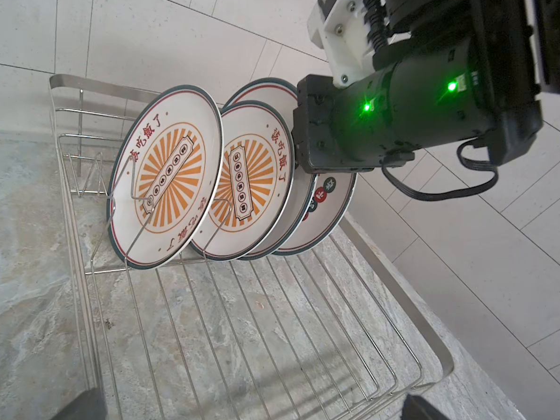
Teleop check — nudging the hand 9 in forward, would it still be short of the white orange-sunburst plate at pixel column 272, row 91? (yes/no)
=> yes
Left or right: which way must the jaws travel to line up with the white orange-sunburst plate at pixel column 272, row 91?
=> Going by the photo, right.
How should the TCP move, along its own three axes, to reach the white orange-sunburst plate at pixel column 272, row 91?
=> Go 1.1 in right, 2.2 in up and 12.7 in forward.
